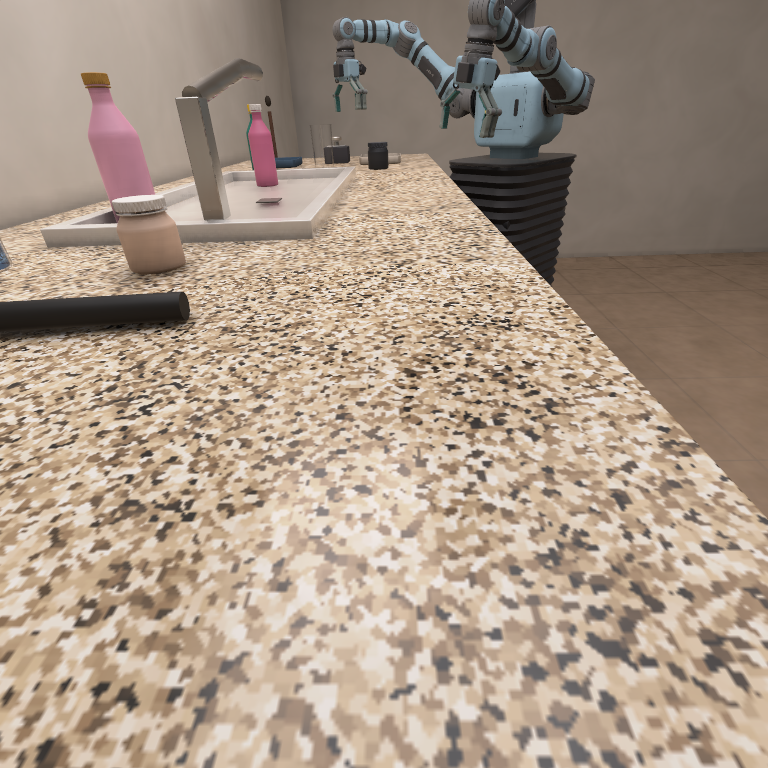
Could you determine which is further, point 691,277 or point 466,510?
point 691,277

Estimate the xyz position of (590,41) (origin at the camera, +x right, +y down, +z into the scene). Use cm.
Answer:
(138.1, -229.1, 289.4)

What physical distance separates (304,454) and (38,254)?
1.968ft

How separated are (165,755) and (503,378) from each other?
0.223 meters

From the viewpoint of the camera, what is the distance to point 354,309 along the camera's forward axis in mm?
370

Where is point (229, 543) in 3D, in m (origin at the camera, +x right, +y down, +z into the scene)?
(-0.060, 0.062, 0.167)

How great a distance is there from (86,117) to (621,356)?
7.347ft

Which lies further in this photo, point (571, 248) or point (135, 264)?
point (571, 248)

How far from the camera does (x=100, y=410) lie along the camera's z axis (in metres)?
0.250

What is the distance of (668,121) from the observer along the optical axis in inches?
122.85

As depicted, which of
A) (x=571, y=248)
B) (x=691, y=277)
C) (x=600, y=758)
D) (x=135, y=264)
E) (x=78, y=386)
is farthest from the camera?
(x=571, y=248)

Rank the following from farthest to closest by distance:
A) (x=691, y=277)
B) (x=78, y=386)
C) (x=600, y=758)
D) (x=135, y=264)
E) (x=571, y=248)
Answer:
(x=571, y=248) > (x=691, y=277) > (x=135, y=264) > (x=78, y=386) > (x=600, y=758)

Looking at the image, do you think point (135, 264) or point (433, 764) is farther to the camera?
point (135, 264)

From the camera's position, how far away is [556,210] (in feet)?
5.258

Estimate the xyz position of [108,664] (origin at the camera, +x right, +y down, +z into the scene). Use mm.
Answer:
(-83, 85, 131)

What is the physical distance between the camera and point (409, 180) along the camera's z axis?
112.6 cm

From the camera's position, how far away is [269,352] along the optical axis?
30.6cm

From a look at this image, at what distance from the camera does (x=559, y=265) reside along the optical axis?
3467 mm

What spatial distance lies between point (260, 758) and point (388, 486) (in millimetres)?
100

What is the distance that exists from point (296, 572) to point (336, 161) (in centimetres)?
176.3

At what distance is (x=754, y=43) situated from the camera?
2881 millimetres

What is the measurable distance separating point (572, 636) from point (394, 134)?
11.878ft

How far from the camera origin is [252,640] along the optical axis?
0.135 meters
